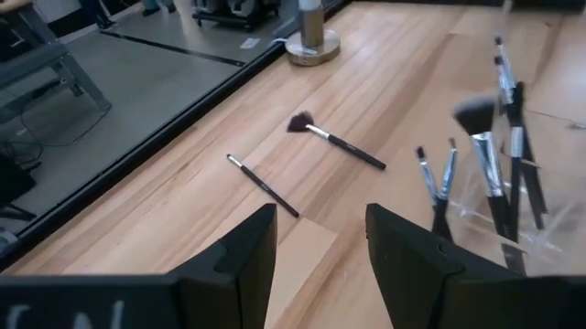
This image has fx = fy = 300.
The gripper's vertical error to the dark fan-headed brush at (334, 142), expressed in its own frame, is 40 mm down.
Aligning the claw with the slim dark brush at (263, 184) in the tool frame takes 48 mm left and 79 mm down.
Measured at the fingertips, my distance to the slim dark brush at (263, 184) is 236 mm.
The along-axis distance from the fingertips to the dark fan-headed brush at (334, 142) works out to 256 mm.
